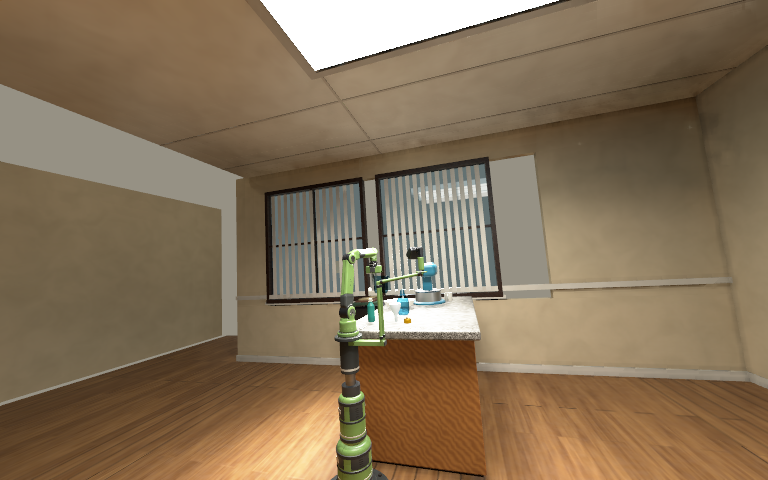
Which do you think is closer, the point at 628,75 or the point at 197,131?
the point at 628,75

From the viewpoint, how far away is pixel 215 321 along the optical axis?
6.263 m

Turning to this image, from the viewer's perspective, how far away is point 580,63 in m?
2.371

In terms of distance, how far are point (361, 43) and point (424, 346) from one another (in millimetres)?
2195

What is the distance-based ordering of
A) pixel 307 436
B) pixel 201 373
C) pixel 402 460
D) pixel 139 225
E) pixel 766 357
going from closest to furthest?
pixel 402 460, pixel 307 436, pixel 766 357, pixel 201 373, pixel 139 225

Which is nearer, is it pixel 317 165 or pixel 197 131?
pixel 197 131

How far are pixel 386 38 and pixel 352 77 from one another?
19.85 inches

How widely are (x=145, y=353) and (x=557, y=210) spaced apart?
6946 millimetres

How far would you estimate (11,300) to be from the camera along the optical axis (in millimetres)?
3484

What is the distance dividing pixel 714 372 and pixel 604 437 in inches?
74.04

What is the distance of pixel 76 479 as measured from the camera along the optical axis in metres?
1.918

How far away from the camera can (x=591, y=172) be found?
10.567 ft

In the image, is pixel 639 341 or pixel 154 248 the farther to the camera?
pixel 154 248

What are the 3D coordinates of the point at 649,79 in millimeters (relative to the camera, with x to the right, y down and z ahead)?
(2579, -1559, 2654)

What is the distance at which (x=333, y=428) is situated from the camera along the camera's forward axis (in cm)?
233.7

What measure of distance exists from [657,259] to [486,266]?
1761mm

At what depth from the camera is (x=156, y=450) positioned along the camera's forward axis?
2.189 meters

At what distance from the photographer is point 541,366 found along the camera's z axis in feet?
10.442

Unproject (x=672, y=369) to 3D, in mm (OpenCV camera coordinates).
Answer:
(3015, 1353, 2855)

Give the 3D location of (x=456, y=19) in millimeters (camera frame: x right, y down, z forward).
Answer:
(487, -1482, 1836)

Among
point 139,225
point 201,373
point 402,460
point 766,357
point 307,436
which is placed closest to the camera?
point 402,460

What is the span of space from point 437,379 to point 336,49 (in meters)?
2.447

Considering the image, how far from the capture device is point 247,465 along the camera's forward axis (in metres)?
1.949
